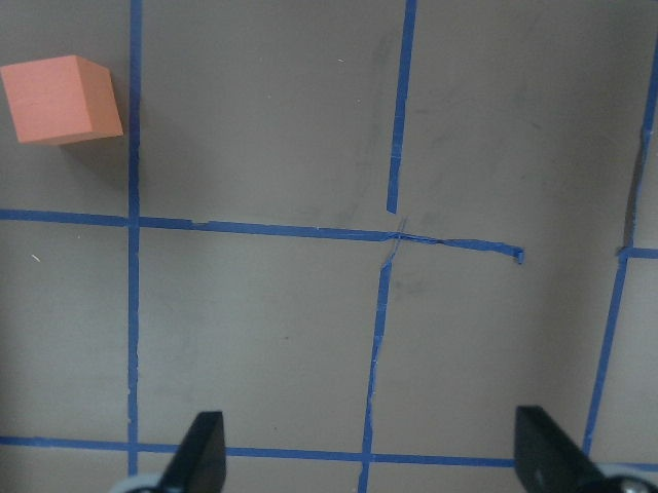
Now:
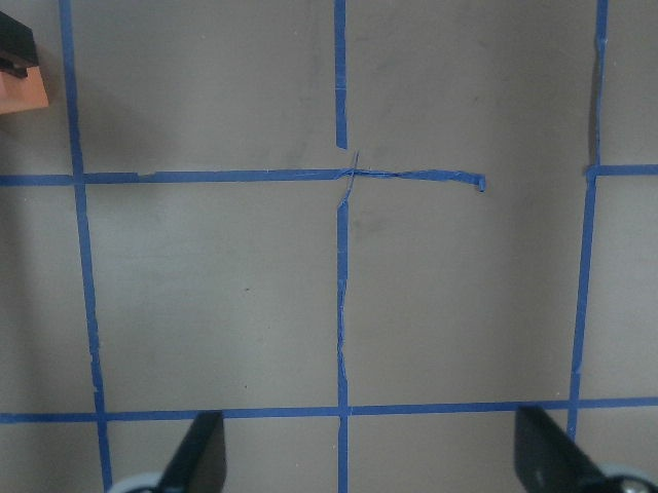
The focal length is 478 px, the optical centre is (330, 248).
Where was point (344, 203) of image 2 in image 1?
[388, 265]
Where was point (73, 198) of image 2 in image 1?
[126, 240]
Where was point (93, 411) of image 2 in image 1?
[125, 441]
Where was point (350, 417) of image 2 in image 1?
[371, 464]
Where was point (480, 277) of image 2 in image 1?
[509, 343]
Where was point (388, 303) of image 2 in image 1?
[419, 361]
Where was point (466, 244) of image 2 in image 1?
[499, 312]
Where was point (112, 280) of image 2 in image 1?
[157, 320]
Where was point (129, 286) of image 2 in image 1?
[172, 326]
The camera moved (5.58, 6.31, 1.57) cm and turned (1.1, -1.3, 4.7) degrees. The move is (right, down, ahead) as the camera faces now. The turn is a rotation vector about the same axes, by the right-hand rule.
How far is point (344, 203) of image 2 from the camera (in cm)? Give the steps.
In image 1: (388, 265)
Lens distortion: small
Corrected for the turn = (388, 265) rotated by (-1.1, 1.3, -4.7) degrees = (401, 269)
Parallax in y = 269 - 203 = 66 px
Pixels from centre = 269 - 248 = 21 px
Depth = (focal length × move down - pixels from centre × move ahead) / parallax = (478 × 6.31 - 21 × 1.57) / 66 = (3016.18 - 32.97) / 66 = 2983.21 / 66 = 45.2 cm
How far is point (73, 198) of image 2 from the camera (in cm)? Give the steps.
In image 1: (126, 240)
Lens distortion: small
Corrected for the turn = (126, 240) rotated by (-1.1, 1.3, -4.7) degrees = (139, 265)
Parallax in y = 265 - 198 = 67 px
Pixels from centre = 265 - 248 = 17 px
Depth = (focal length × move down - pixels from centre × move ahead) / parallax = (478 × 6.31 - 17 × 1.57) / 67 = (3016.18 - 26.69) / 67 = 2989.49 / 67 = 44.6 cm
